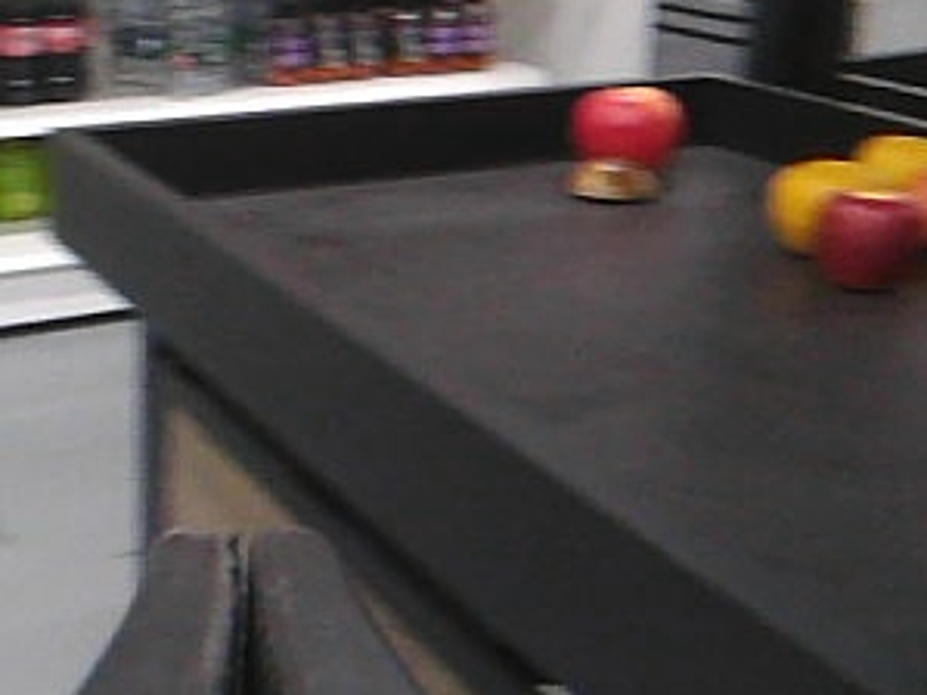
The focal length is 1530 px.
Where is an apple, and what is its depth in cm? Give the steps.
Location: (872, 231)
Edges: (816, 240), (922, 240)
Span in the image = 922 − 816 = 106 px
Real span ≈ 7.4 cm
Distance = focal length × real span ÷ span in the image = 1530 × 7.4 ÷ 106 = 106.8 cm
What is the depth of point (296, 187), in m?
1.411
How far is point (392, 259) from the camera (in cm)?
119.6
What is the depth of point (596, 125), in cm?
139.9
